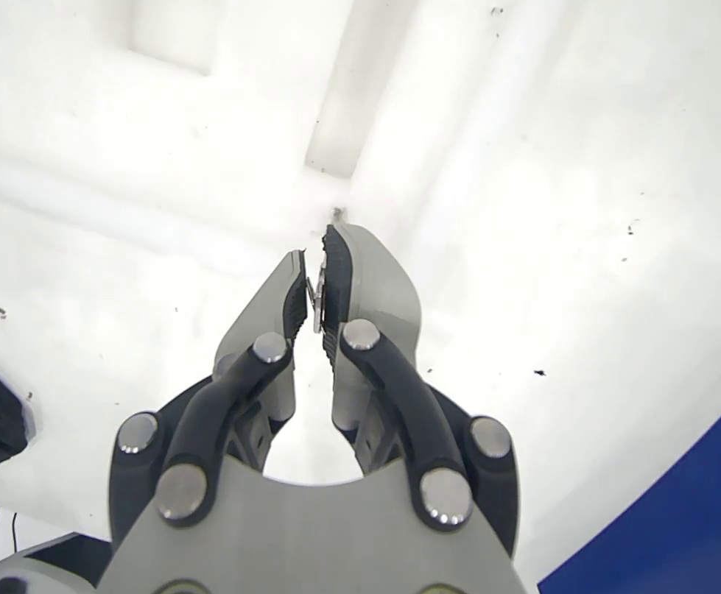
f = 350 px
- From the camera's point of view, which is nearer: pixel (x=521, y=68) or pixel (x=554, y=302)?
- pixel (x=521, y=68)
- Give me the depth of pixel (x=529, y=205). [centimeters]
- 19.4 centimetres
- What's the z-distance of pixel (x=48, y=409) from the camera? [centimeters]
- 27.1 centimetres
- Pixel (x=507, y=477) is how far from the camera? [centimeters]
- 7.2 centimetres
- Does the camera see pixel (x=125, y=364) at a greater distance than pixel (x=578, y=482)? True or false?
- false
